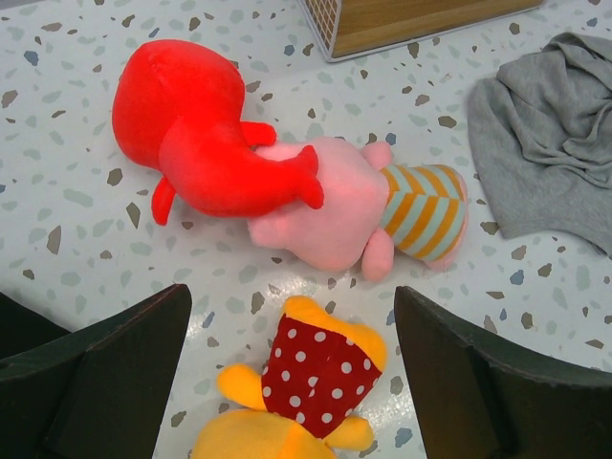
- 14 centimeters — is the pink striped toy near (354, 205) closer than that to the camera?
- no
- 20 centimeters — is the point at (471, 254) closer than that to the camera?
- no
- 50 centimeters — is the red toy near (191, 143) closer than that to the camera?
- yes
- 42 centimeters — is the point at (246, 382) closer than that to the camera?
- yes
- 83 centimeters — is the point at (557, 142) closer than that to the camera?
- yes
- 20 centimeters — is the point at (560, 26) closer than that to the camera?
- no
